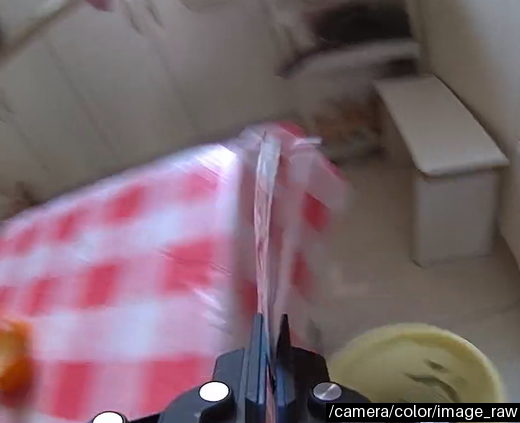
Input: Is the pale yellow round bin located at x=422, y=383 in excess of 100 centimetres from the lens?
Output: no
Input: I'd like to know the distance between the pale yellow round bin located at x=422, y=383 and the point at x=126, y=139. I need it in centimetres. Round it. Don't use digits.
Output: one hundred twenty-five centimetres
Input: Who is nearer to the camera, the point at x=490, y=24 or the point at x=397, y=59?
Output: the point at x=490, y=24
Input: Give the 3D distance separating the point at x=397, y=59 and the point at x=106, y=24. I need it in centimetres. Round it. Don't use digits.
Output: ninety centimetres
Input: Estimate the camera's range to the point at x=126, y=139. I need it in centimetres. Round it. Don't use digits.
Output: one hundred twenty-four centimetres
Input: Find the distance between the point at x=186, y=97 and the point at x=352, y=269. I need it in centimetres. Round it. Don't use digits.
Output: eighty centimetres
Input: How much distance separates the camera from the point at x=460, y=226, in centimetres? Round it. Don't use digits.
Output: sixty centimetres
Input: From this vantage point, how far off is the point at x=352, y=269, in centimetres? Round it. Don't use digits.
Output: seventy-three centimetres
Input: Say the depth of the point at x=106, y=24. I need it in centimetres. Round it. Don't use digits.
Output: ninety-two centimetres
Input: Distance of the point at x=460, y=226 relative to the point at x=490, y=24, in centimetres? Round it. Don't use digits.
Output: forty centimetres
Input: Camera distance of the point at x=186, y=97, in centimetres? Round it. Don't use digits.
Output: one hundred twelve centimetres
